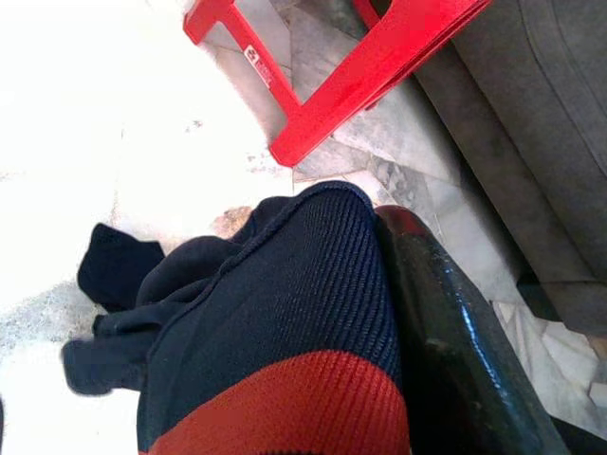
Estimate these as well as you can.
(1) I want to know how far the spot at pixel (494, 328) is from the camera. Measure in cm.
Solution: Estimated at 6.3cm.
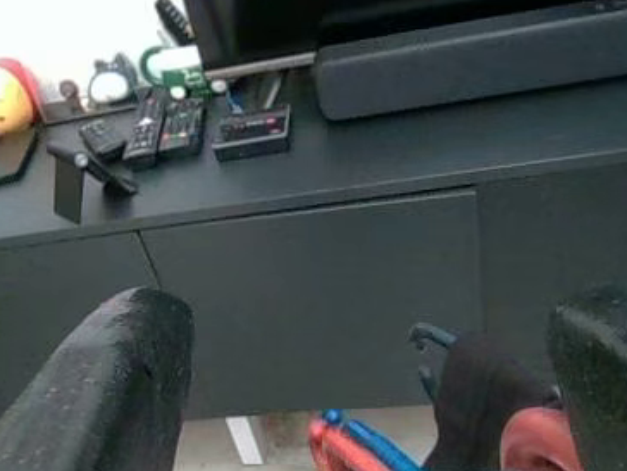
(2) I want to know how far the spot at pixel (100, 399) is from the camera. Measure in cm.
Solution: Estimated at 6.6cm.
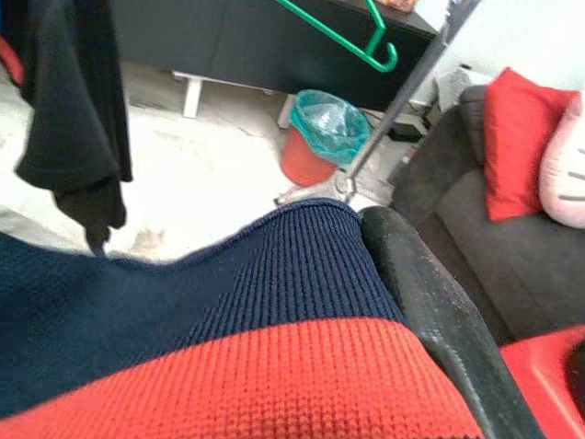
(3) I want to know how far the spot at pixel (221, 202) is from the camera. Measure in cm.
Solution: Estimated at 113.4cm.
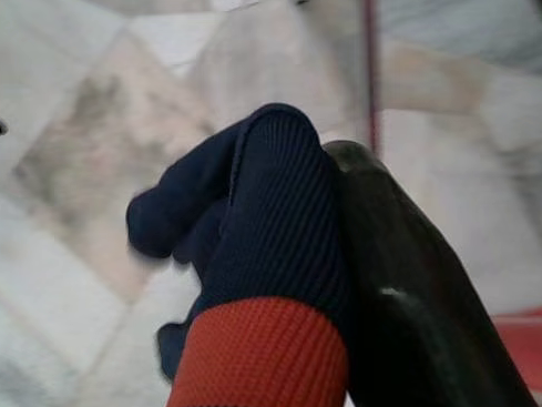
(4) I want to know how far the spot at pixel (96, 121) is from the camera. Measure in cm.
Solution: Estimated at 79.5cm.
